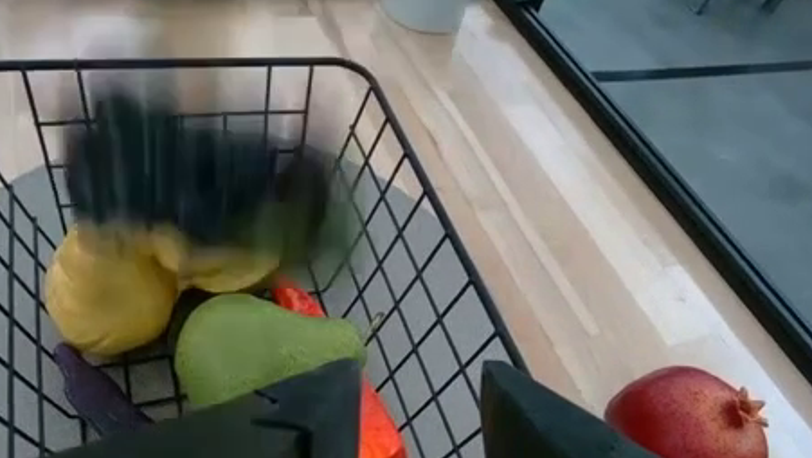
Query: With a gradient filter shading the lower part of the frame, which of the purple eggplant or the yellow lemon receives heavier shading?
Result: the purple eggplant
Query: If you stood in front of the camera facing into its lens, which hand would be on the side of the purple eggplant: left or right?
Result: right
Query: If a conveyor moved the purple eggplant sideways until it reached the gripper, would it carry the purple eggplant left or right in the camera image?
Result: right
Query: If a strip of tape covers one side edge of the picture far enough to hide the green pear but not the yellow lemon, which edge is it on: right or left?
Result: right
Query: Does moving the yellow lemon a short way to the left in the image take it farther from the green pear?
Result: yes
